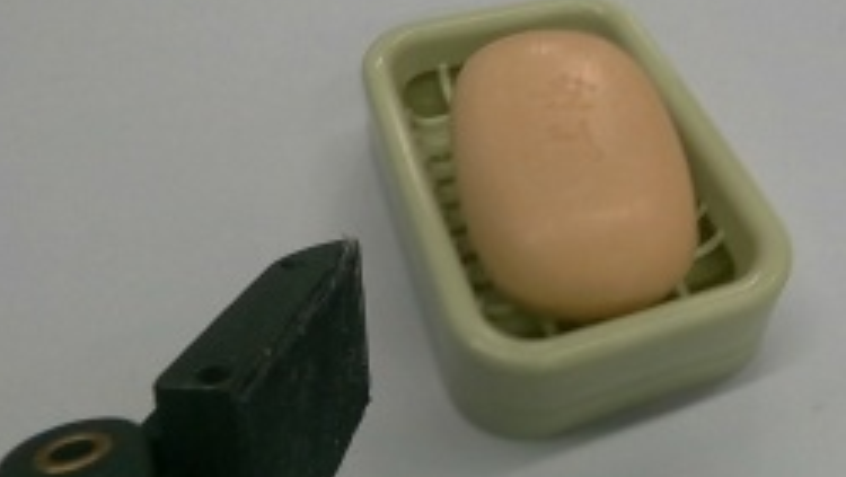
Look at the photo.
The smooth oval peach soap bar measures 5.3 cm across.
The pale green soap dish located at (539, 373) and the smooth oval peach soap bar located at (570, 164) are 4.8 cm apart.
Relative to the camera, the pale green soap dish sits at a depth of 15.4 cm.
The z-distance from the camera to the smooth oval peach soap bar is 16.7 cm.
